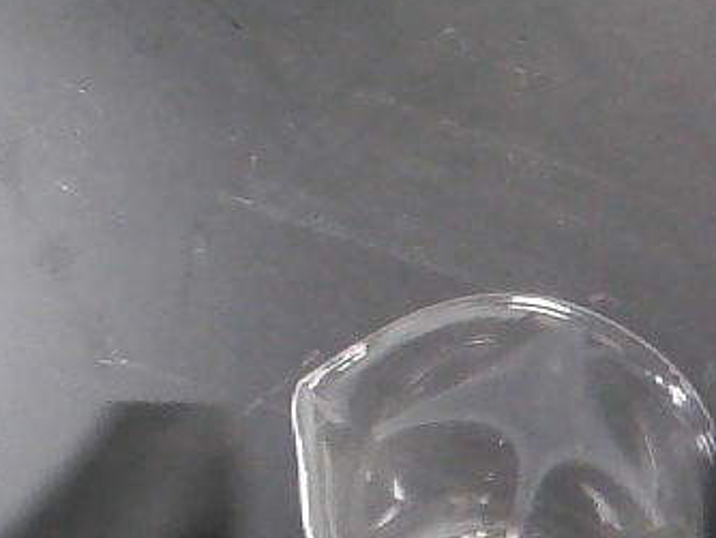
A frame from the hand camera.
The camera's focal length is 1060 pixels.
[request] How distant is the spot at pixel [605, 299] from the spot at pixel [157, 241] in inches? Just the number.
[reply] 5.9
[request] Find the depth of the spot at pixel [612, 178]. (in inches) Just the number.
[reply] 14.8
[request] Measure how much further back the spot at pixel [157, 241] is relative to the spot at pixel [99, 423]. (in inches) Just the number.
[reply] 2.1
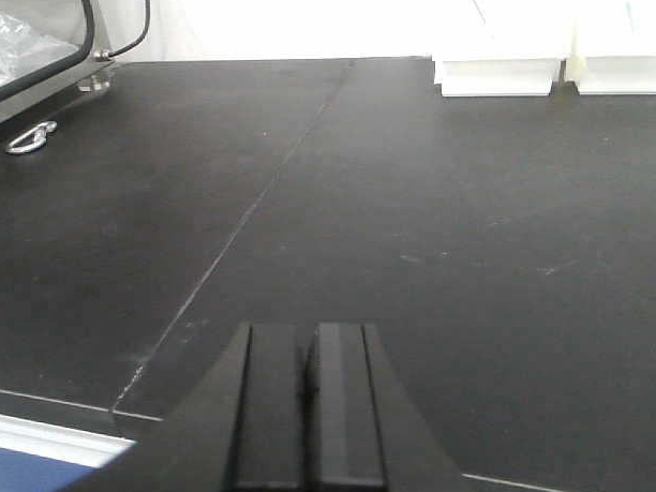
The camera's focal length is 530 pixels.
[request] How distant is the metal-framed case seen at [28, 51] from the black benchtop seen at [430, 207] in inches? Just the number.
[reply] 26.8
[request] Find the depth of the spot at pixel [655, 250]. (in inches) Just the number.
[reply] 15.0
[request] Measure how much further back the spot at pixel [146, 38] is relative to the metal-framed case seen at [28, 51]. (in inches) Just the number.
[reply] 5.8
